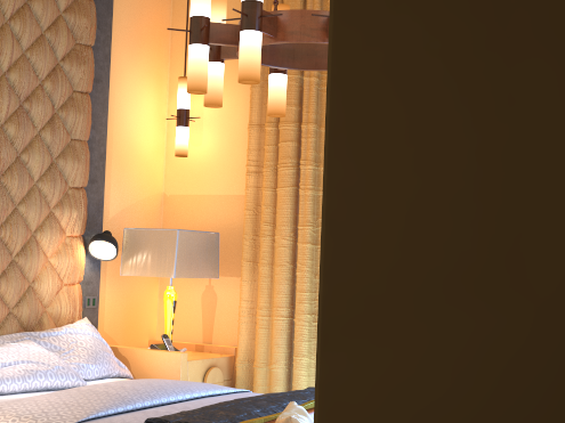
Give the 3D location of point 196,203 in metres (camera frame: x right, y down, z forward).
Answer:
(-0.58, -0.05, 6.89)

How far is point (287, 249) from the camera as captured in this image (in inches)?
247

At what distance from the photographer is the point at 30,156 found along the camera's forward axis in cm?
575

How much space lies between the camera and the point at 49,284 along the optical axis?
19.3 feet

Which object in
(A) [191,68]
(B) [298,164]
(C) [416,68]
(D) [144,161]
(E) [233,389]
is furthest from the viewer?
(D) [144,161]

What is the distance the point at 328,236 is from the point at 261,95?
5533 mm

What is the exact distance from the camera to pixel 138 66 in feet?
22.2

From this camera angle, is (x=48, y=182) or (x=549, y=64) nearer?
(x=549, y=64)

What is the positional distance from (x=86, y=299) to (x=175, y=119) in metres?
1.38

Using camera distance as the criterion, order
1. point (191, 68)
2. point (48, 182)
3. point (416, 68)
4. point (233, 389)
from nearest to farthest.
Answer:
point (416, 68)
point (191, 68)
point (233, 389)
point (48, 182)

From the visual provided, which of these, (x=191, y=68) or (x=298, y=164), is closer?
(x=191, y=68)

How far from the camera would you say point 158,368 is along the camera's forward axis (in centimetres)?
611

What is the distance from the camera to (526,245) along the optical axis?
92 centimetres

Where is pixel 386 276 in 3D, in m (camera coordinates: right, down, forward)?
(0.10, 0.06, 0.98)

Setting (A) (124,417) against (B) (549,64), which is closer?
(B) (549,64)

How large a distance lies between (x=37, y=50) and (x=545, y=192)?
5.23 metres

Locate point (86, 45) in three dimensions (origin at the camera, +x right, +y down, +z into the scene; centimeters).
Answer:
(-120, -102, 619)

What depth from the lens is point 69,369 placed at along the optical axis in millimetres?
5302

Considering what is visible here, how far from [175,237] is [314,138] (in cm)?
105

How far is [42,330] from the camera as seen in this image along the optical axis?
19.2ft

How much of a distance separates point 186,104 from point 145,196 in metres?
0.69

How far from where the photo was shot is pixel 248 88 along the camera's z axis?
674cm

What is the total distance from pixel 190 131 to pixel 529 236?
20.1ft
